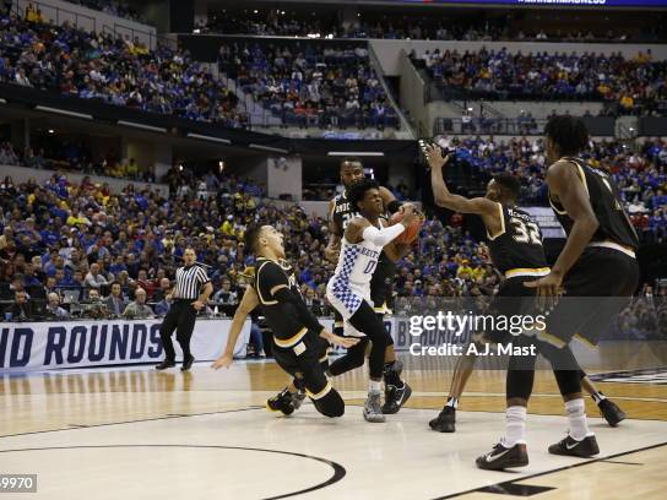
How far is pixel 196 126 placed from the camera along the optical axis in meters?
34.9

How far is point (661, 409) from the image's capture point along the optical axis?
8865 mm

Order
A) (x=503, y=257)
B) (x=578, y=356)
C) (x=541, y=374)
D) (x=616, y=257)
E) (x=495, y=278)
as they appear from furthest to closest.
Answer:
1. (x=495, y=278)
2. (x=578, y=356)
3. (x=541, y=374)
4. (x=503, y=257)
5. (x=616, y=257)

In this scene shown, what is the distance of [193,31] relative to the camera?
4280 cm

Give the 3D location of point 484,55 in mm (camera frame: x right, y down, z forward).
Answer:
(7533, -9669, 46207)

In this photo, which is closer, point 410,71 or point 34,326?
point 34,326

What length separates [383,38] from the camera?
46.4 metres

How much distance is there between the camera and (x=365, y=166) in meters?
43.8

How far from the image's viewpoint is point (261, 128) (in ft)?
129

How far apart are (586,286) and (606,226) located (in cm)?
41

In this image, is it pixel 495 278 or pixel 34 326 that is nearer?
pixel 34 326

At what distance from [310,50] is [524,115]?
34.9 ft

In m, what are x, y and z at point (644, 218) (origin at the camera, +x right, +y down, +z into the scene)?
(11.35, -1.14, 33.95)

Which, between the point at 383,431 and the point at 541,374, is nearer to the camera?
the point at 383,431

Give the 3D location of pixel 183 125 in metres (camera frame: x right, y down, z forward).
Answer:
(-5.56, -4.61, 34.31)

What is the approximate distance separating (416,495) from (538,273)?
2.99 metres

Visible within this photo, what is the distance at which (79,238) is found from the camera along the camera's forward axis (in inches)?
884

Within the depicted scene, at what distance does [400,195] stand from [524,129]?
6364 mm

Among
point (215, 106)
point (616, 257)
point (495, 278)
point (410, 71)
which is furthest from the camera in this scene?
point (410, 71)

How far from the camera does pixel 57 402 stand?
1053 centimetres

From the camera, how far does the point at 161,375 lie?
15.1m

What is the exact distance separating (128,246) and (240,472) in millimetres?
17913

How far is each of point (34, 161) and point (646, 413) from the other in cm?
2407
